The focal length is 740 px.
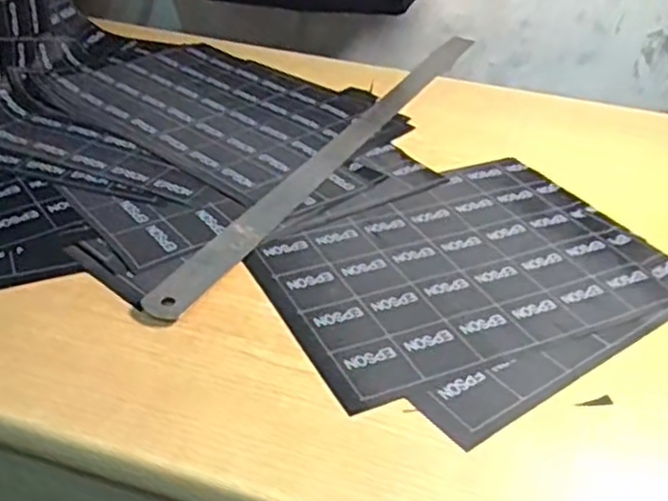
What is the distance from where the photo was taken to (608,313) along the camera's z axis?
47.6cm

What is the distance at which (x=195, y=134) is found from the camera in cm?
63.3

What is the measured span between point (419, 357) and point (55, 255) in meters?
0.248

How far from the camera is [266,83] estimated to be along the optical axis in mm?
753

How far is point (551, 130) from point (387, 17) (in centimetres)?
30.7

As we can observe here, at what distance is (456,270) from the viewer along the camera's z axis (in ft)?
1.662

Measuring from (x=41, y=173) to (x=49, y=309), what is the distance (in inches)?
6.65

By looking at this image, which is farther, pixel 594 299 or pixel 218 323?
pixel 594 299

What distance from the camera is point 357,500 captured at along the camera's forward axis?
13.81 inches

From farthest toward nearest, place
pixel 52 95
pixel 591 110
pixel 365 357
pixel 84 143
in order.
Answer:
pixel 591 110 → pixel 52 95 → pixel 84 143 → pixel 365 357

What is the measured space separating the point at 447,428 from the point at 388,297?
0.111m

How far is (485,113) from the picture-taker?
71.8 cm

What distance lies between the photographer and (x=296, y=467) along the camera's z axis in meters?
0.361

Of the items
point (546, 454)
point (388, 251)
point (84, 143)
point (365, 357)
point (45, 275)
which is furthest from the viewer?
point (84, 143)

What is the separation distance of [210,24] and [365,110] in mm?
364

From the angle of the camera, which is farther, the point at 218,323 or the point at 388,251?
the point at 388,251

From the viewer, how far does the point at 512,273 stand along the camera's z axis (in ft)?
1.658

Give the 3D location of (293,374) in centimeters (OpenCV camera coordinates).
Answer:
(-2.2, 6.9, 41.1)

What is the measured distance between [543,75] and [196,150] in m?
0.517

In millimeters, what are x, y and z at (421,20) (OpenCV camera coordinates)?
(108, -283, 913)

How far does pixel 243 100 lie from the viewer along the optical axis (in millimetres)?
709

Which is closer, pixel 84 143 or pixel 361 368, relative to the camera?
pixel 361 368

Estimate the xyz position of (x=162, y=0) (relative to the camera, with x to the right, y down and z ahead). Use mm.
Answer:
(-221, -322, 944)
